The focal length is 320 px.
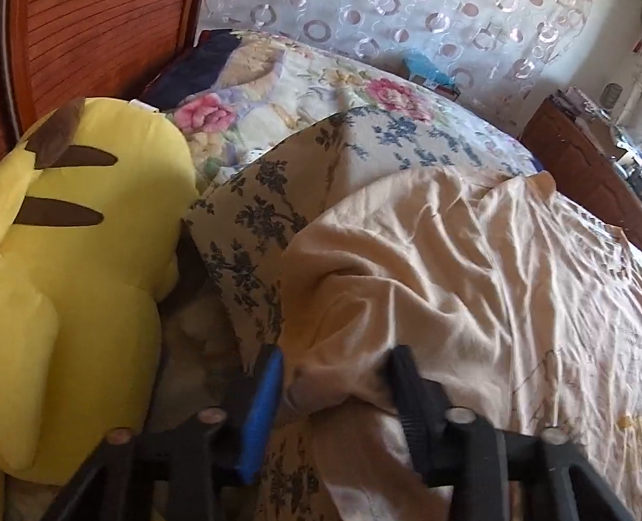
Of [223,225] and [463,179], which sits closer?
[463,179]

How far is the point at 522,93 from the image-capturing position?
5.266 ft

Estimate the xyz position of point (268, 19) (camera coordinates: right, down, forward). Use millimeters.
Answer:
(-313, -1363, 1441)

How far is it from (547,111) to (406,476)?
2398mm

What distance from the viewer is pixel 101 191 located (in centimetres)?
22.4

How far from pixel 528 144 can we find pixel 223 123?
2.16 metres

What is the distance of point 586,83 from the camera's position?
56.03 inches

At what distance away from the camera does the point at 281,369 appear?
0.332ft

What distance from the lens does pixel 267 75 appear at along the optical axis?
693 millimetres

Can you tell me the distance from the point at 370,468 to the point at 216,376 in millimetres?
254

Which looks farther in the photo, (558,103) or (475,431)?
(558,103)

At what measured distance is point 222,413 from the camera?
0.07 meters

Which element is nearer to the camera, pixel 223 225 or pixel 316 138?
pixel 316 138

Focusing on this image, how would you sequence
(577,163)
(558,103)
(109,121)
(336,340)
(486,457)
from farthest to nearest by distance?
(558,103) > (577,163) > (109,121) > (336,340) > (486,457)

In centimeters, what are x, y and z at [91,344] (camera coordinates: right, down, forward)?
(-16.5, 5.8, 18.2)

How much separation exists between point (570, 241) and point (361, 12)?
1.79 meters

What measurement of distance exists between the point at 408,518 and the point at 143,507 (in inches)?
2.98

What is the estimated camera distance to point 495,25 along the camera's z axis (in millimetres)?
1312

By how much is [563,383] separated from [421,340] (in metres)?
0.10

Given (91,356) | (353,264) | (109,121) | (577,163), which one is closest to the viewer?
(353,264)

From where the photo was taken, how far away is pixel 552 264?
0.19 metres

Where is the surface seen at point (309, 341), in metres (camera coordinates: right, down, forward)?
(-0.004, 0.031, 0.120)

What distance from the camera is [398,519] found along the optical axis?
73mm
